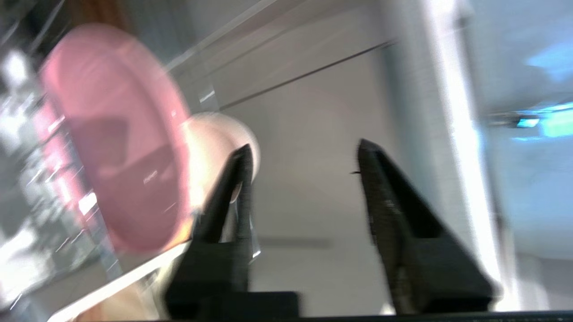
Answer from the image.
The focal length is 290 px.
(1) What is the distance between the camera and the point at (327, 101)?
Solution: 417mm
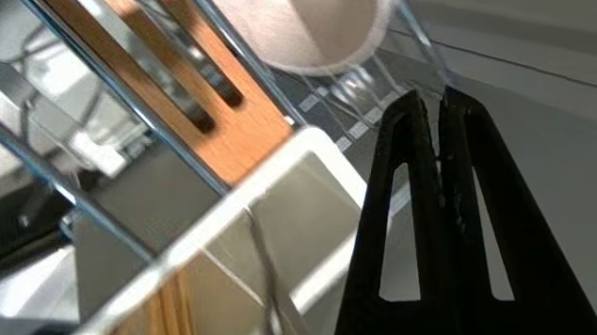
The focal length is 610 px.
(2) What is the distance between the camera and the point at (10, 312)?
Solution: 651mm
